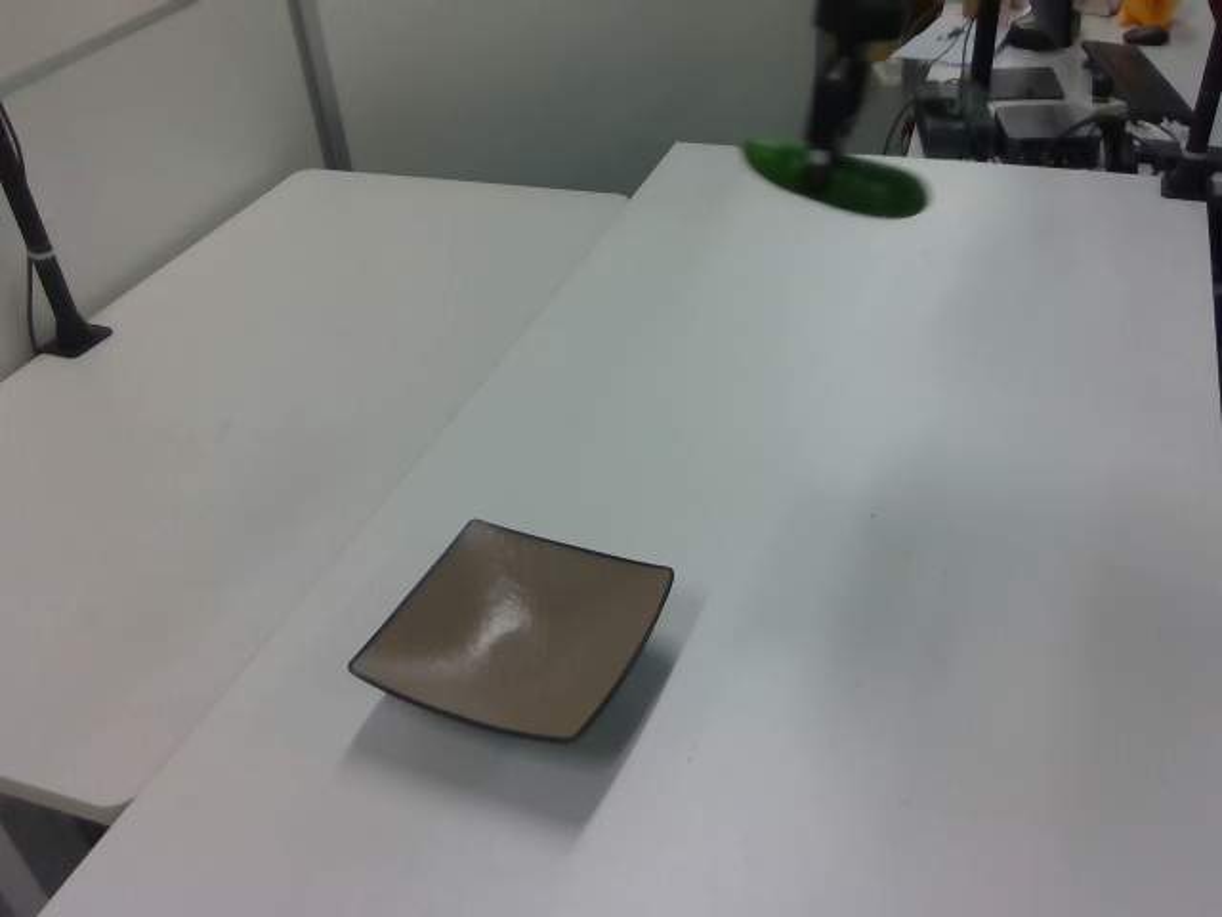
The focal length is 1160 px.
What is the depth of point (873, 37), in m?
0.92
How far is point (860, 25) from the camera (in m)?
0.92
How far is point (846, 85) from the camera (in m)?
0.91
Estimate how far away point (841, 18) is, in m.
0.92
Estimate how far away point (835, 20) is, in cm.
92.5
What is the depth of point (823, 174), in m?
0.99
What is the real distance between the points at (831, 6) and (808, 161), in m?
0.12
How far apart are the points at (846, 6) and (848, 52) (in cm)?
3.4
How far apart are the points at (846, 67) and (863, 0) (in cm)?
5.1
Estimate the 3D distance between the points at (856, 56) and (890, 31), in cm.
3.2
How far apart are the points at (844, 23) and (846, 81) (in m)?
0.05
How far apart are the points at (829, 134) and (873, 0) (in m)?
0.10
